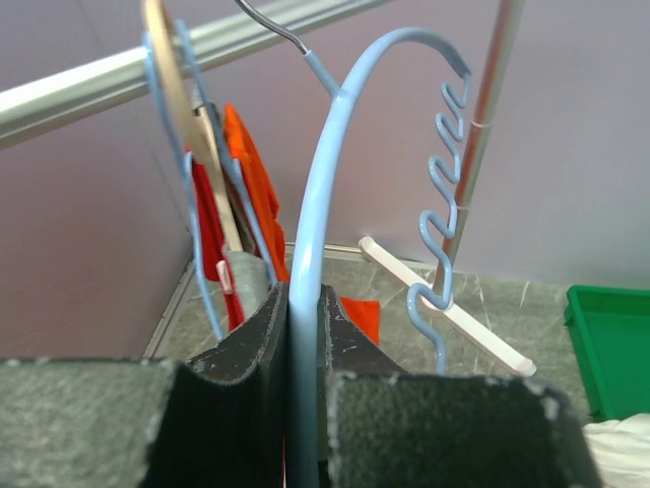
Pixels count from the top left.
> closer to camera: the point at (466, 448) or the point at (190, 219)?
the point at (466, 448)
> Looking at this photo, what's the depth of the point at (208, 73)? No need to be exact.
approximately 23 in
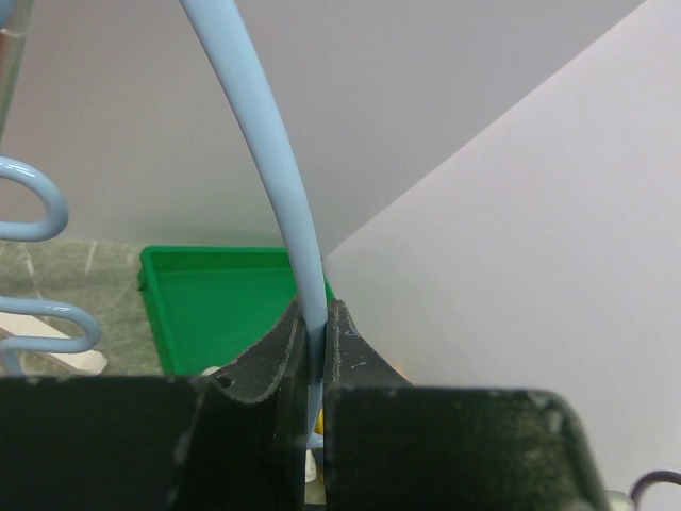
> closer to camera: the point at (117, 50) or the point at (553, 168)?
the point at (117, 50)
> Looking at this photo, what's the depth of the point at (384, 79)? No need to be exact.
approximately 23 in
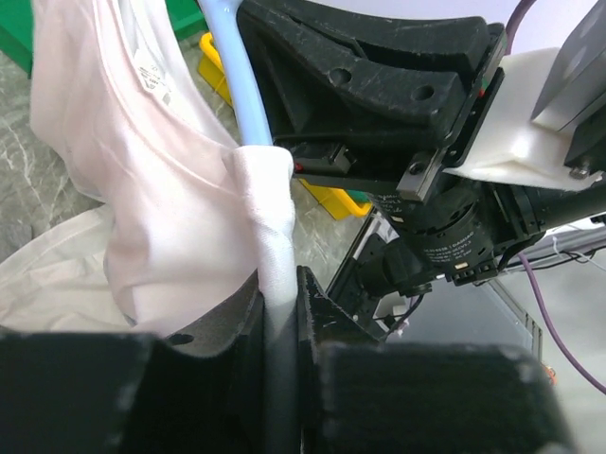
> closer to camera: the point at (208, 62) or the point at (238, 96)?
the point at (238, 96)
> Looking at this photo, what's the depth of the point at (247, 160)? No need to be exact.
approximately 4 in
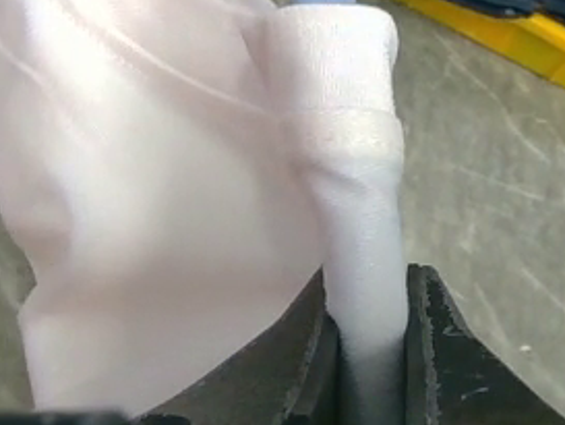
> closer to camera: the point at (381, 328) or the point at (176, 7)?
the point at (381, 328)
> Looking at this photo, what's the depth of the point at (116, 282)? No need to be exact.
approximately 7 in
